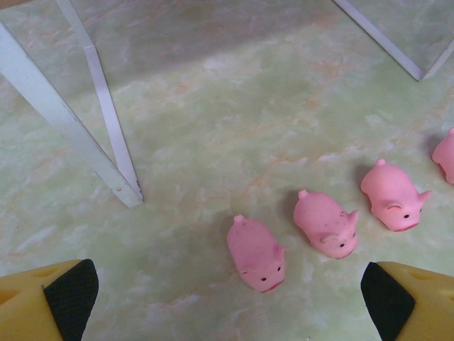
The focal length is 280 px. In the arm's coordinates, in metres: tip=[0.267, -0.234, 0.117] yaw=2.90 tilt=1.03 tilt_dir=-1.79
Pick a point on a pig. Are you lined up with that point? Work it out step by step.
Pig: pixel (257, 255)
Where the gripper would land if lowered straight down: (234, 292)
Offset right in the image ≈ 0.015 m
Offset up in the image ≈ 0.019 m
Image right, in the arm's axes = (cos(yaw), sin(yaw)) = (cos(2.90), sin(2.90)) = (-0.971, 0.239)
Image up, in the arm's axes = (-sin(yaw), cos(yaw)) = (-0.239, -0.971)
Move = offset right × image right + offset up × image up = 0.015 × (-0.971, 0.239) + 0.019 × (-0.239, -0.971) = (-0.019, -0.015) m
Target = tip + move = (0.267, -0.234) + (-0.019, -0.015) = (0.248, -0.249) m
Distance to move = √((-0.019)² + (-0.015)²) = 0.024 m
Lined up (within 0.02 m)? 0.024 ≥ 0.02, so no
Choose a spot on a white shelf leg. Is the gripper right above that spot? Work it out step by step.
White shelf leg: pixel (18, 67)
Where the gripper would land if lowered straight down: (234, 292)
Offset right in the image ≈ -0.076 m
Offset up in the image ≈ 0.059 m
Image right, in the arm's axes = (cos(yaw), sin(yaw)) = (cos(2.90), sin(2.90)) = (-0.971, 0.239)
Image up, in the arm's axes = (-sin(yaw), cos(yaw)) = (-0.239, -0.971)
Move = offset right × image right + offset up × image up = -0.076 × (-0.971, 0.239) + 0.059 × (-0.239, -0.971) = (0.060, -0.075) m
Target = tip + move = (0.267, -0.234) + (0.060, -0.075) = (0.327, -0.309) m
Distance to move = √(0.060² + (-0.075)²) = 0.096 m
Lined up (within 0.02 m)? 0.096 ≥ 0.02, so no
